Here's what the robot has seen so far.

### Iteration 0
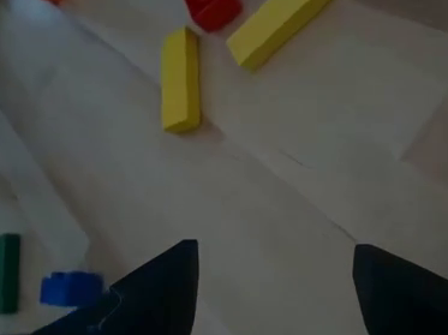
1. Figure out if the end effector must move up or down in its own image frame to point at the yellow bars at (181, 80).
up
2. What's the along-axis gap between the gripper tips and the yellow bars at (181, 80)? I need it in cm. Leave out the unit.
18.5

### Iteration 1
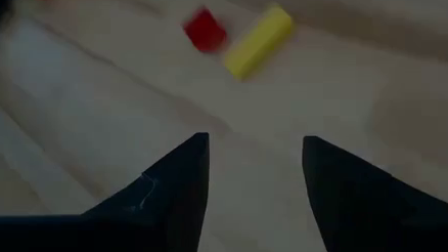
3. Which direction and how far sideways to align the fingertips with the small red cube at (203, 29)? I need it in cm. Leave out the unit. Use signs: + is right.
-3.6

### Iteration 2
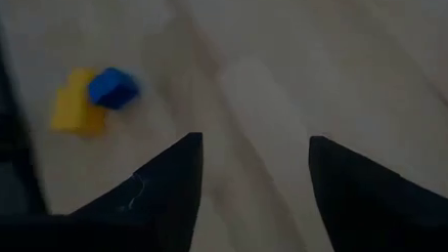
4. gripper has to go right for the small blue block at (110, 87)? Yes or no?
No

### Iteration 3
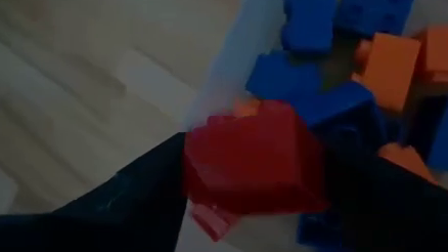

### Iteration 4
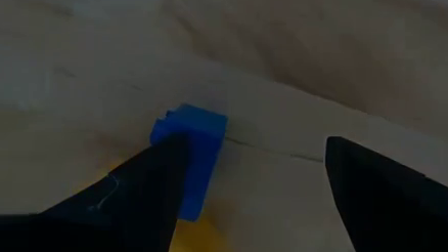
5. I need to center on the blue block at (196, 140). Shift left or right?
left
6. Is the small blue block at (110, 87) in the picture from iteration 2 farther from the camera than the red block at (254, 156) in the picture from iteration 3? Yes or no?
Yes
